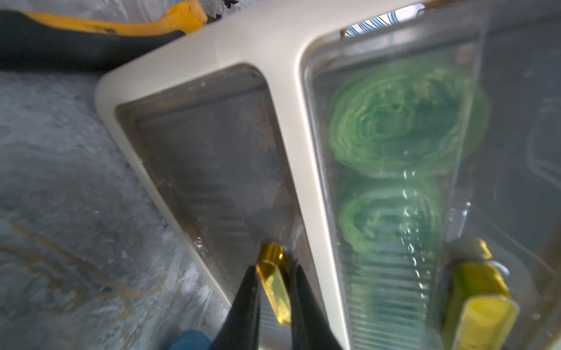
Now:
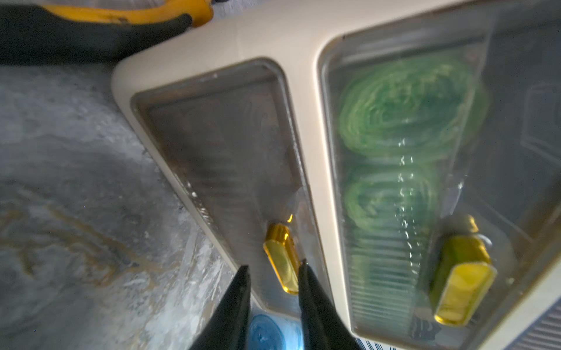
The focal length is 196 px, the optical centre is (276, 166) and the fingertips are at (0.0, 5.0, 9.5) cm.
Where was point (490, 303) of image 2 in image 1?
[516, 343]
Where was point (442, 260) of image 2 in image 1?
[453, 292]
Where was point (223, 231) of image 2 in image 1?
[213, 253]
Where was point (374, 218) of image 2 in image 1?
[372, 241]
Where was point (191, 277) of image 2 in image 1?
[174, 305]
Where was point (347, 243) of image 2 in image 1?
[345, 270]
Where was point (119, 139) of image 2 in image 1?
[101, 150]
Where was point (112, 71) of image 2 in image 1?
[97, 81]
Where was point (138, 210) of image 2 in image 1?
[116, 227]
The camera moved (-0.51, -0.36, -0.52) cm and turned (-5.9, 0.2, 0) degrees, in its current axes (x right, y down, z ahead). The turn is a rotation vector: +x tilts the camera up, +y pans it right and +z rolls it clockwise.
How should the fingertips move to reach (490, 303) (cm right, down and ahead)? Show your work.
In image 1: (516, 343)
Lens distortion: small
Without the rotation = (516, 343) rotated by (5.9, -0.2, 0) degrees = (495, 309)
Disparity in y = 309 - 303 = 6 px, too small to triangulate
Depth: about 9.0 cm
Right of the camera: about 9.9 cm
Down from the camera: about 5.9 cm
From the fingertips = (right, down, depth) - fingertips = (9.9, 5.9, 9.0) - (0.0, 5.0, 9.5) = (9.9, 0.9, -0.5) cm
Between the fingers? no
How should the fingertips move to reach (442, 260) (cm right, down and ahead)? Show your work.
In image 1: (453, 292)
Lens distortion: small
Without the rotation = (453, 292) rotated by (5.9, -0.2, 0) degrees = (442, 265)
Disparity in y = 265 - 260 = 5 px, too small to triangulate
Depth: about 8.2 cm
Right of the camera: about 7.0 cm
Down from the camera: about 3.7 cm
From the fingertips = (right, down, depth) - fingertips = (7.0, 3.7, 8.2) - (0.0, 5.0, 9.5) = (7.0, -1.3, -1.3) cm
Between the fingers? no
